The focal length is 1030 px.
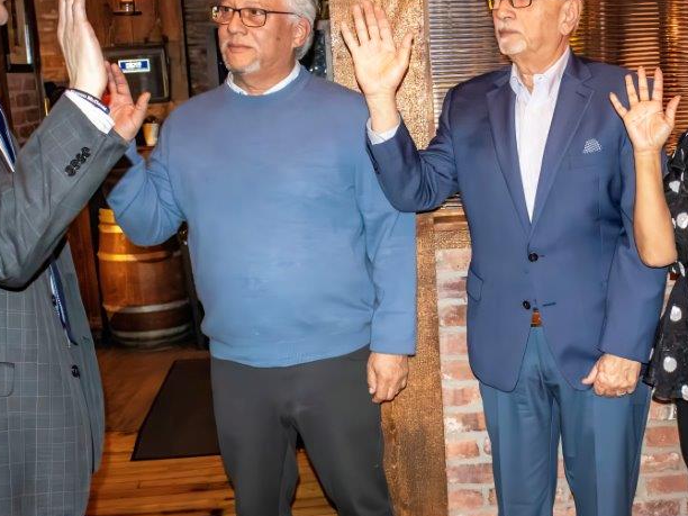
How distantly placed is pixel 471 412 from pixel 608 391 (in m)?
0.60

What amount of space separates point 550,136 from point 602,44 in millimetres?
543

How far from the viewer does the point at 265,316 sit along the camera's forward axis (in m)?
2.64

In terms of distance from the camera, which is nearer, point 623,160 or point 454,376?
point 623,160

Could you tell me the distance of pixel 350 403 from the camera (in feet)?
8.86

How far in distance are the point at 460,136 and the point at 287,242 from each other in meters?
0.51

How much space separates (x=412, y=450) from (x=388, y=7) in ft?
4.05

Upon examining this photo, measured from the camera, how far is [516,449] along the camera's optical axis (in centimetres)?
259

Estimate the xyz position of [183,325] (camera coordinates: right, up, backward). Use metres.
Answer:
(-1.03, -0.45, -6.91)

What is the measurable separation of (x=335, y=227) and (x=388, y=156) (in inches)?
11.3

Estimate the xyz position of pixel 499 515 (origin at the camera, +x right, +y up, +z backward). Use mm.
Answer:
(412, -686, -2671)

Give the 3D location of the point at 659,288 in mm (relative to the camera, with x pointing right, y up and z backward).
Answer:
(754, -70, -2389)

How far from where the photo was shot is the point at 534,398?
2.54 metres

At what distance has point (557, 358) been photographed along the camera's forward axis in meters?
2.46

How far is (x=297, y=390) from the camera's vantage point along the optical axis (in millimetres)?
2675

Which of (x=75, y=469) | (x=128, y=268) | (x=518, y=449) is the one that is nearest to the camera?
(x=75, y=469)

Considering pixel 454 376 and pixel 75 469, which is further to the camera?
pixel 454 376

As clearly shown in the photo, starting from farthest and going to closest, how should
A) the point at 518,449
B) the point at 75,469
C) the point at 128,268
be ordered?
the point at 128,268 → the point at 518,449 → the point at 75,469

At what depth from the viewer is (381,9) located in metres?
2.70

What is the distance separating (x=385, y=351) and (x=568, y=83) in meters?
0.81

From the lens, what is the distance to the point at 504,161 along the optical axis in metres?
2.49

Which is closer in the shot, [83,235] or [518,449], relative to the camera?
[518,449]

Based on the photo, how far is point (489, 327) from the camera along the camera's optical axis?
2.54 meters
